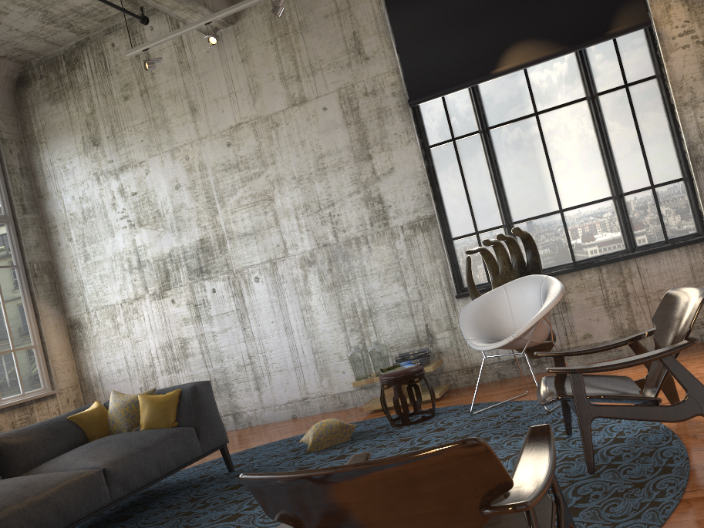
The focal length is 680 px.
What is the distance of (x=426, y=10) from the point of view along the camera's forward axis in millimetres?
7284

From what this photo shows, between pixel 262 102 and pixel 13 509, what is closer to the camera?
pixel 13 509

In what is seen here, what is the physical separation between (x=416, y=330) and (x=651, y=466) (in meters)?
4.11

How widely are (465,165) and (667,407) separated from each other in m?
4.24

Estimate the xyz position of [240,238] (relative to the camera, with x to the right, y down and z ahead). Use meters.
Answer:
(-1.32, -0.30, 8.15)

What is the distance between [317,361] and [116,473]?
3.51m

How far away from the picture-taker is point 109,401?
5949 mm

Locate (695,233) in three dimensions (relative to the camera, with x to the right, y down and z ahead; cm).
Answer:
(332, -29, 659)

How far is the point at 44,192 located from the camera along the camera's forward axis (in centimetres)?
913

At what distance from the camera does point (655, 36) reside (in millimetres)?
6634

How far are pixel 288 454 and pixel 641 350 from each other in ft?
10.3

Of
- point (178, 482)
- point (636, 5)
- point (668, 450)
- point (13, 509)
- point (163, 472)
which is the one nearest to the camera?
point (668, 450)

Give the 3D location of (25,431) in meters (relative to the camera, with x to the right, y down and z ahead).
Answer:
(-2.47, 1.27, 5.17)

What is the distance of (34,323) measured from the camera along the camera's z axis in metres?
8.65

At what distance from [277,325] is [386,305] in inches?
53.9

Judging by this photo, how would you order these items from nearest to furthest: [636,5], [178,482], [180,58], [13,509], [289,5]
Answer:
[13,509] → [178,482] → [636,5] → [289,5] → [180,58]

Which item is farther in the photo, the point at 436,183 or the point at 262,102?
the point at 262,102

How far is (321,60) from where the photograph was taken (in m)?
7.73

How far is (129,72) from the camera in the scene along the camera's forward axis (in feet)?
28.2

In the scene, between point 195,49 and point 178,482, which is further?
point 195,49

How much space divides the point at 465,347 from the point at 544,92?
277cm

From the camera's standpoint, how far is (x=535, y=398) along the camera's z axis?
5828 millimetres

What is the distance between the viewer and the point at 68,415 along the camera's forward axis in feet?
18.4
